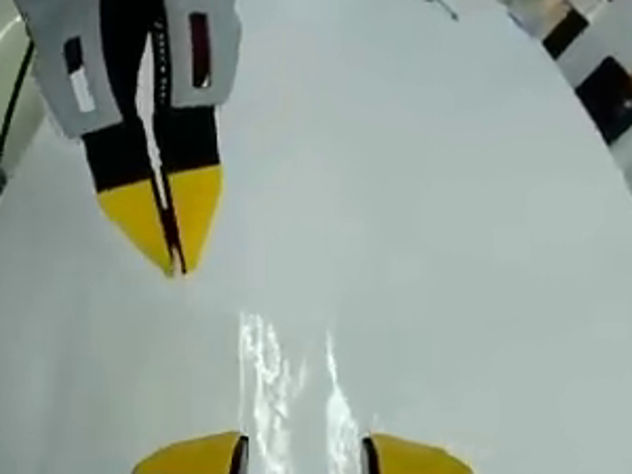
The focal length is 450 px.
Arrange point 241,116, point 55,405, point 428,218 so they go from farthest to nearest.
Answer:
point 428,218
point 241,116
point 55,405

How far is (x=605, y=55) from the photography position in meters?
2.15

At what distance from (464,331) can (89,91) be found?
357mm

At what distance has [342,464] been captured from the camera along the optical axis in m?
0.27

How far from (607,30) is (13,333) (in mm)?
3105

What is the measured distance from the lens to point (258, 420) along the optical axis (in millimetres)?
256

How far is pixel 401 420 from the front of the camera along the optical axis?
0.30 m

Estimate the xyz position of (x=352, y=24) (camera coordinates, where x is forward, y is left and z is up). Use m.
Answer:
(0.621, -0.058, 0.324)

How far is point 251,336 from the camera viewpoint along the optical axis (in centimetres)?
28.5

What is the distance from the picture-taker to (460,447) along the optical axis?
315 millimetres

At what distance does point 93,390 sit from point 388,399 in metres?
0.20

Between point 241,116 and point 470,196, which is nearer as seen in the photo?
point 241,116

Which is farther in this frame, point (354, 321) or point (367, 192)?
point (367, 192)

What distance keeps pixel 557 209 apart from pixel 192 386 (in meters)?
0.61

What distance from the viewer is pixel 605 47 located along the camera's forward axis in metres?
2.15

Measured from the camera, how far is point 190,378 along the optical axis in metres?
0.25

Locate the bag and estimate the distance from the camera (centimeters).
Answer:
[285,380], 28.0 centimeters

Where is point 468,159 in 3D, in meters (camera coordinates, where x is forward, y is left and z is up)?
(0.560, -0.203, 0.102)
